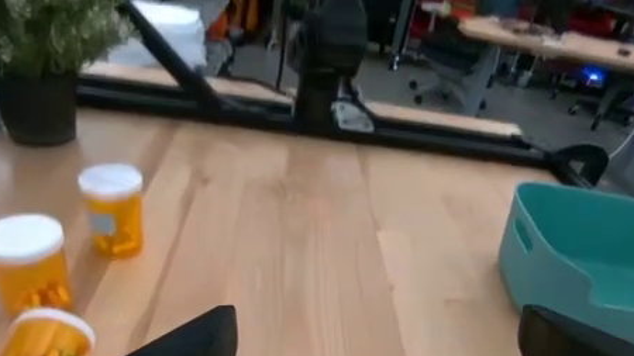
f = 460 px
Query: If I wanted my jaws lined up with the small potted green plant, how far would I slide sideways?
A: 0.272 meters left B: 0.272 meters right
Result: A
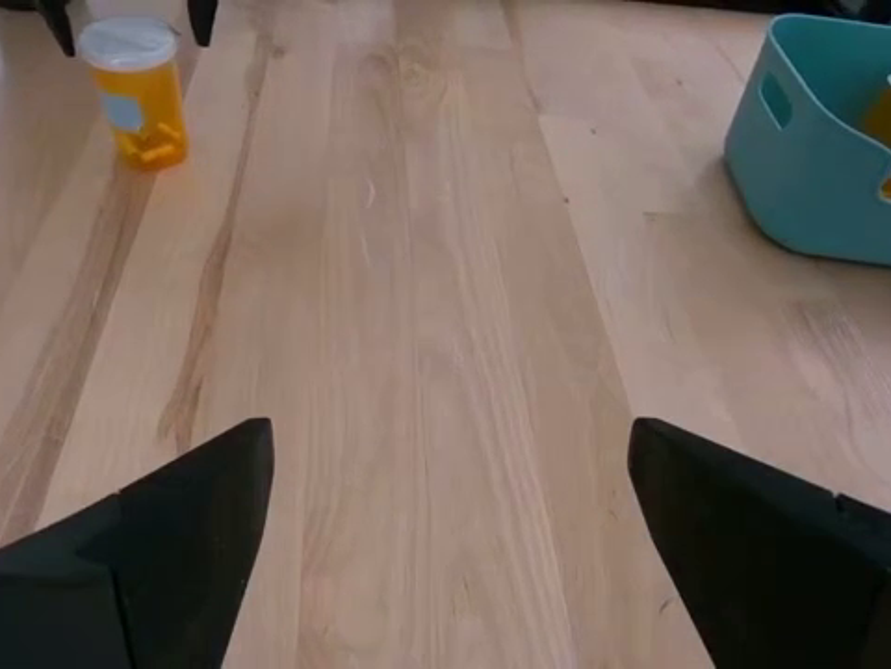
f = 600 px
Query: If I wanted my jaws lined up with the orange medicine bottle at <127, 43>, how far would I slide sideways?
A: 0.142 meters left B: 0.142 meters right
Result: A
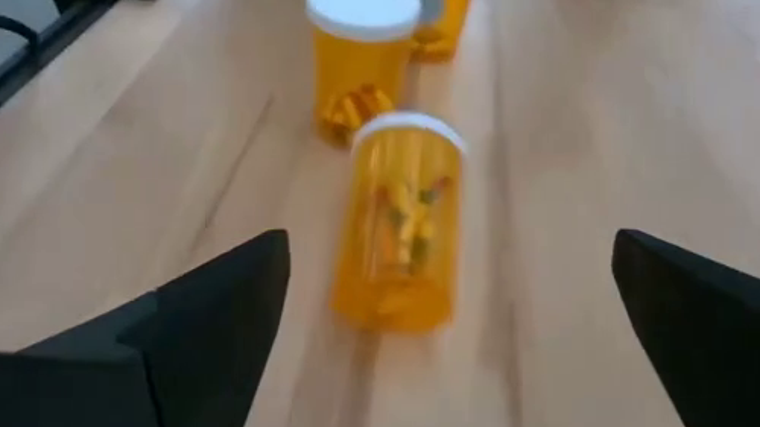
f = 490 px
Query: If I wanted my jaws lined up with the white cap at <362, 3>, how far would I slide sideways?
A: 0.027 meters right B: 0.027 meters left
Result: B
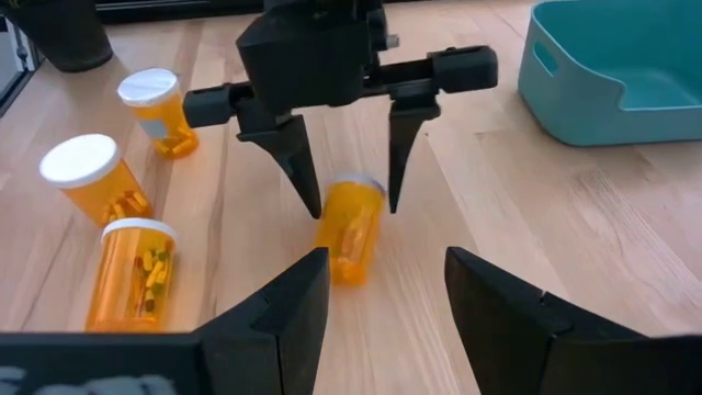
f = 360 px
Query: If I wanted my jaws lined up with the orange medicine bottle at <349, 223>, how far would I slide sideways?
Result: 0.013 meters left
